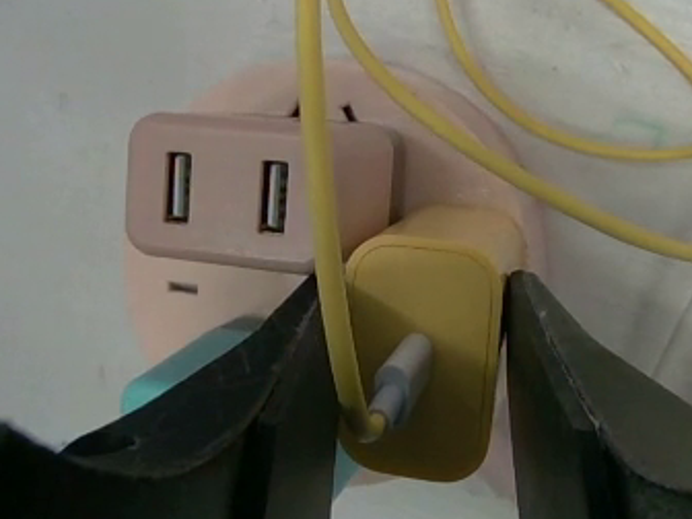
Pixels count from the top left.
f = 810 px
[request] I'd like to know the distance between the yellow square charger plug located at x=429, y=347 and the spot at x=17, y=126. Answer in cm. Digits only.
[reply] 16.0
[request] Say the depth of the spot at x=264, y=217. Answer in cm. Digits only.
[reply] 13.6
[request] The spot at x=147, y=17 and the spot at x=101, y=377: distance? Answer in cm. Digits only.
[reply] 10.5
[request] Work out how far the yellow square charger plug located at x=429, y=347 is from the camera's viewpoint. Answer in cm. Digits only.
[reply] 13.7
[request] how far between the spot at x=264, y=217 and the spot at x=643, y=408
Answer in cm. Digits only.
[reply] 7.3
[request] Which is at less depth: the spot at x=101, y=377 or the spot at x=643, y=408?
[reply] spot at x=643, y=408
